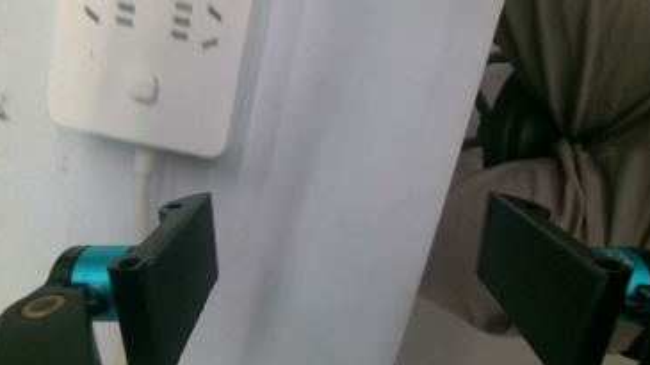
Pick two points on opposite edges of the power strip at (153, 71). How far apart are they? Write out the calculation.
Real span ≈ 8.7 cm
Opposite edges: (50, 61), (238, 80)
Span in the image = sqrt((238 - 50)^2 + (80 - 61)^2) = 189 px
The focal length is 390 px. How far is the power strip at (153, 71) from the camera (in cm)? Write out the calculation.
Distance = focal length * real span / span in the image = 390 * 8.7 / 189 = 18.0 cm
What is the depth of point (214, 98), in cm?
18.7
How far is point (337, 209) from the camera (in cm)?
23.2
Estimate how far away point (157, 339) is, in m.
0.077
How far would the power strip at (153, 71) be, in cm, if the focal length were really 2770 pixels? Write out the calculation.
Distance = focal length * real span / span in the image = 2770 * 8.7 / 189 = 127.5 cm
